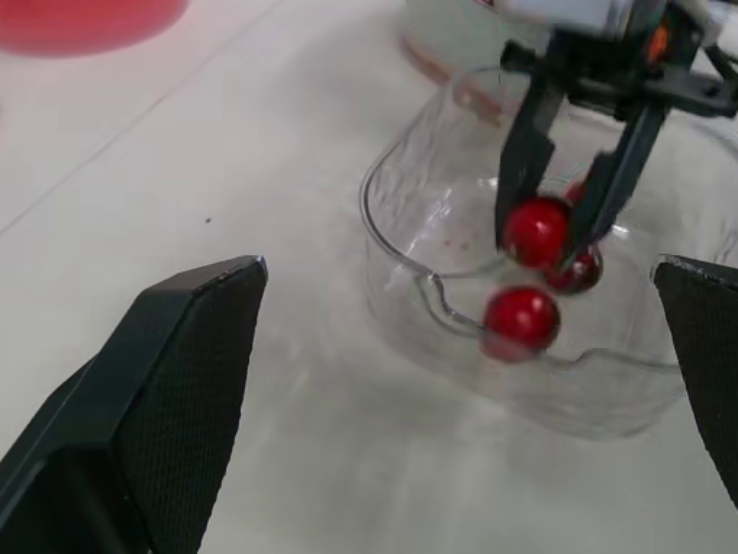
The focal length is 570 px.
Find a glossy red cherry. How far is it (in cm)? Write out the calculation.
Location: (521, 315)
Endpoints: (483, 322), (558, 326)
Size in the image = sqrt((558 - 483)^2 + (326 - 322)^2) = 75 px
True size ≈ 3.0 cm
Distance from the camera = focal length * true size / size in the image = 570 * 3.0 / 75 = 22.8 cm
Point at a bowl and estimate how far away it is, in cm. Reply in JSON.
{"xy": [454, 163], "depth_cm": 33.3}
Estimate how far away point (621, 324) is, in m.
0.272
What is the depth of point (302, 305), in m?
0.271
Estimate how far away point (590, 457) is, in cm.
23.3
